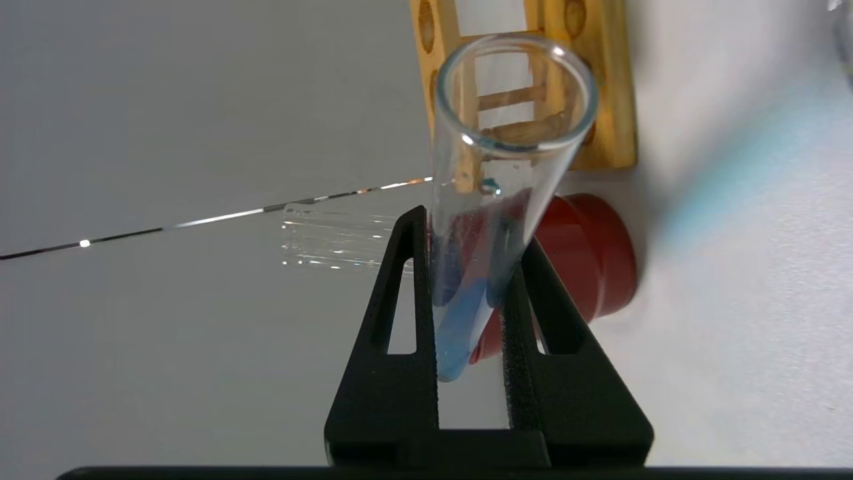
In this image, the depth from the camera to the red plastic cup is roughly 21.3 cm.
